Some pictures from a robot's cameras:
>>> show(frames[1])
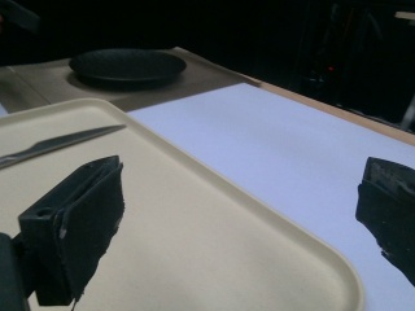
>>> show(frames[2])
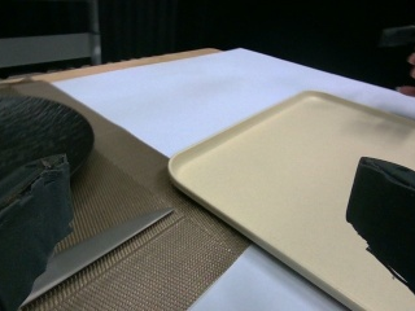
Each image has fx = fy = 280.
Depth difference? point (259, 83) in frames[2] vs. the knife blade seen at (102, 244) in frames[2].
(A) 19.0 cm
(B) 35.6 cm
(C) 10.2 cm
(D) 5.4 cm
B
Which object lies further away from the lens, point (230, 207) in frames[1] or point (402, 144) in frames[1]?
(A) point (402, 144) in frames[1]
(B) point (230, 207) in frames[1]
A
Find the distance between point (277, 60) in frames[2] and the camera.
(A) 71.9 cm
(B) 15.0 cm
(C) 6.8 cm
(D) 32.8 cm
A
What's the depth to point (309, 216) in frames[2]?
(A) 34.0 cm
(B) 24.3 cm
B
